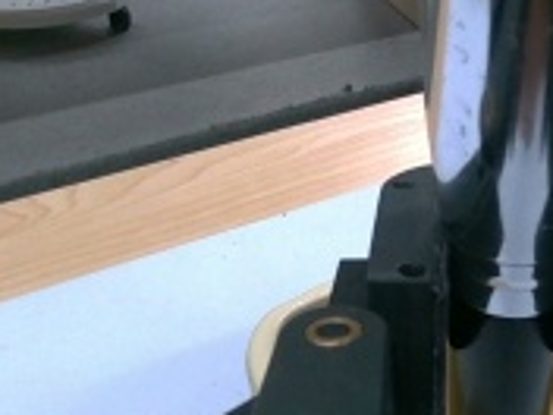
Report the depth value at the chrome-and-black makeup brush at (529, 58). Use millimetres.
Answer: 63
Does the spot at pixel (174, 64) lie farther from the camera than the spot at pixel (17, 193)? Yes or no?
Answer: yes
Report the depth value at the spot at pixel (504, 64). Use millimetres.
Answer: 64
